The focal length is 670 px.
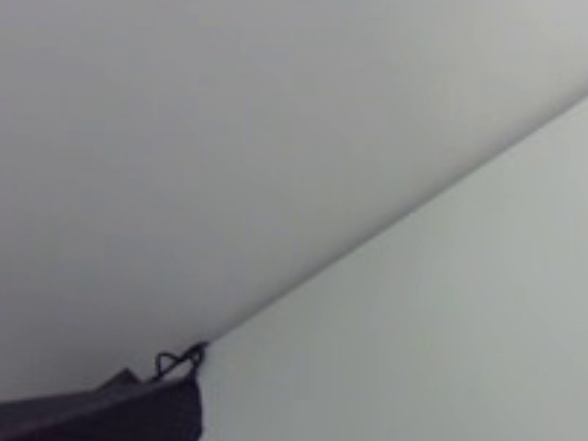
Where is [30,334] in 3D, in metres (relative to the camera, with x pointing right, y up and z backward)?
(-0.415, -0.174, -0.971)

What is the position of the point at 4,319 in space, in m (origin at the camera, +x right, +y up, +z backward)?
(-0.456, -0.151, -0.961)

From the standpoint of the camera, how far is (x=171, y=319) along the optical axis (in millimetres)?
953

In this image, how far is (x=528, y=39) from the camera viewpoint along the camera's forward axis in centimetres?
78.4

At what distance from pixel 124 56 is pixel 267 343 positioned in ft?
1.317

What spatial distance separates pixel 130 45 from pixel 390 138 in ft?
1.159

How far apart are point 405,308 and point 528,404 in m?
0.240

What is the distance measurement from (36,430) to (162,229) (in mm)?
840

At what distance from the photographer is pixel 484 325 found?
56.6 centimetres

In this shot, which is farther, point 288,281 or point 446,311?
point 288,281

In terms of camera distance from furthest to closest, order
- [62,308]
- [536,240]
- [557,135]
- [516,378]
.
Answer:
1. [62,308]
2. [557,135]
3. [536,240]
4. [516,378]

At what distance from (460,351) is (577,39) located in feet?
1.542

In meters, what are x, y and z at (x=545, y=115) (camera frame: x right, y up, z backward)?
(0.328, 0.140, -0.822)

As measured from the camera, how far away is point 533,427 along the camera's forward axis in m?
0.429

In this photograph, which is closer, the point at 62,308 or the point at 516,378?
the point at 516,378

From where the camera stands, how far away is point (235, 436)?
0.696 metres

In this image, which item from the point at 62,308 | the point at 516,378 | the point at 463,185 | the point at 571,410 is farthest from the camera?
the point at 62,308

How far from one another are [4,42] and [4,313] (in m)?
0.409

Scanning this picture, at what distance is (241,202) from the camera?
2.886ft

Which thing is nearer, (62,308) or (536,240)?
(536,240)

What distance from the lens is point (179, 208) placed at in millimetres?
884

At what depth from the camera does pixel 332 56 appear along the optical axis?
801 mm

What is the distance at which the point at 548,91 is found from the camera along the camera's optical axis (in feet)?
2.655
